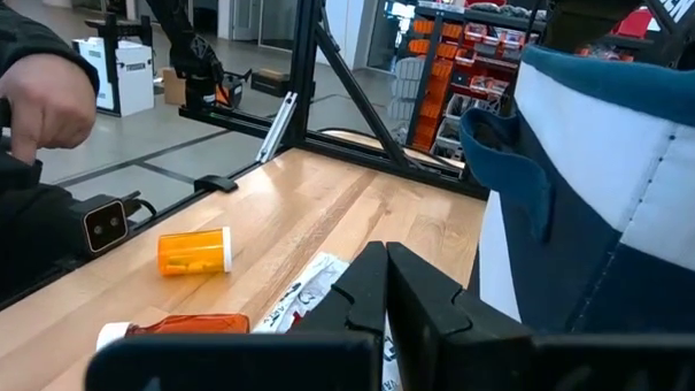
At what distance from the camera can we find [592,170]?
0.375 ft

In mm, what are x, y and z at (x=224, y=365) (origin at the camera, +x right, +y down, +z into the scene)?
(-12, 17, 37)

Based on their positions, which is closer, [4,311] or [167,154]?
[4,311]

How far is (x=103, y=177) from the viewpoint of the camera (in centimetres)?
209.3

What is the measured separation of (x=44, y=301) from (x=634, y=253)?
0.401 meters

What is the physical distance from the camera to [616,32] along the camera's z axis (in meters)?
1.815

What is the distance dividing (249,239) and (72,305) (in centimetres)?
17.5

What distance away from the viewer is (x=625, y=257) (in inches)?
3.72

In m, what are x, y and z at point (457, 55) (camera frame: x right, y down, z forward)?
(0.648, -0.821, 2.200)

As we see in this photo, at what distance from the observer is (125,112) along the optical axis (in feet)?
9.708

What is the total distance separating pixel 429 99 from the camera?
2.337 meters

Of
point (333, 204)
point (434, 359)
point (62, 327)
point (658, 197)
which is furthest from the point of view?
point (333, 204)

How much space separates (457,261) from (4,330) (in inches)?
17.05

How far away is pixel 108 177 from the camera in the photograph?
2099 millimetres

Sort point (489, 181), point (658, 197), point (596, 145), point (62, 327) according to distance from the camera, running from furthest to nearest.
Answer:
point (62, 327) → point (489, 181) → point (596, 145) → point (658, 197)

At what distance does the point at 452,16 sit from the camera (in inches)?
86.93

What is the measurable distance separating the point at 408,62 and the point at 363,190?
6.691 feet

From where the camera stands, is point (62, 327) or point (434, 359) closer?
point (434, 359)

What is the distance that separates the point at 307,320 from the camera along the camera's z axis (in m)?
0.063

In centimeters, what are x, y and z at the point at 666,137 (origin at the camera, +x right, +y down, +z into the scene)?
(7.3, -1.3, 8.5)

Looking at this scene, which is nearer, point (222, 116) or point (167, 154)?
point (222, 116)

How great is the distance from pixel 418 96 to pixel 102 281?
7.273 feet

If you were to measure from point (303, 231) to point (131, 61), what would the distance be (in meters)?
3.093
